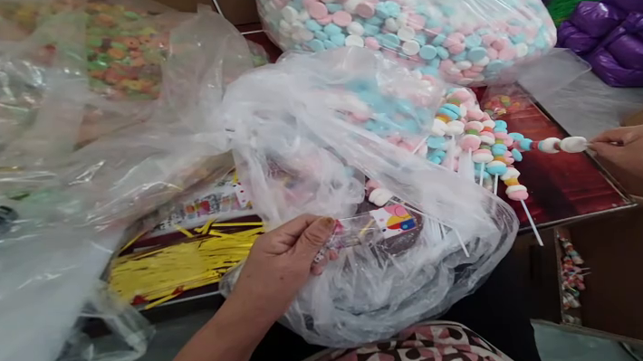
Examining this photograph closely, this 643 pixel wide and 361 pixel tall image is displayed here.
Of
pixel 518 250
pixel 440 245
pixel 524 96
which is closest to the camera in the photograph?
pixel 440 245

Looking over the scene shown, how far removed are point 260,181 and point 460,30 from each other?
386 millimetres

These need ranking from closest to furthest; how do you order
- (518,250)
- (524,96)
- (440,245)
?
1. (440,245)
2. (524,96)
3. (518,250)

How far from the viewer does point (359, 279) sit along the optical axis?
0.31 m

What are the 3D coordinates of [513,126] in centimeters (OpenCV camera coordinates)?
(32.7, -11.9, 41.6)

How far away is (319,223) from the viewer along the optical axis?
27.0cm

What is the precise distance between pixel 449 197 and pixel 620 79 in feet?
6.07

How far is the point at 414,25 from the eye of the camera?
33.1 cm

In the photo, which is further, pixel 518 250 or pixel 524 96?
pixel 518 250

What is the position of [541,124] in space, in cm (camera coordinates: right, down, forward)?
(38.0, -12.4, 40.9)

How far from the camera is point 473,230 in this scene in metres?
0.32

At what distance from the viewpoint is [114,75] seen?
47.4 cm

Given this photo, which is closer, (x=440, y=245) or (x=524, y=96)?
(x=440, y=245)

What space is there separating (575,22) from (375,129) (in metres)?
2.03

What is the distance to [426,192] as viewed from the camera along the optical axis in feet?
1.13

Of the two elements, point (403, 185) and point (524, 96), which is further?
point (524, 96)

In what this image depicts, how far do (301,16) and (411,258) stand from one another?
1.441ft

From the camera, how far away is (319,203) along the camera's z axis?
1.034ft

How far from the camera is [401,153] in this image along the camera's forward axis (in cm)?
30.4

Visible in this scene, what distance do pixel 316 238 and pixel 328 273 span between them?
7.6 cm

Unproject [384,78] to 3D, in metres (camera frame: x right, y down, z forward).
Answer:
(0.062, -0.135, 0.263)

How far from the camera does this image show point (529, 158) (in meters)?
0.37

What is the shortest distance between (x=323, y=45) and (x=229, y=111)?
194 mm
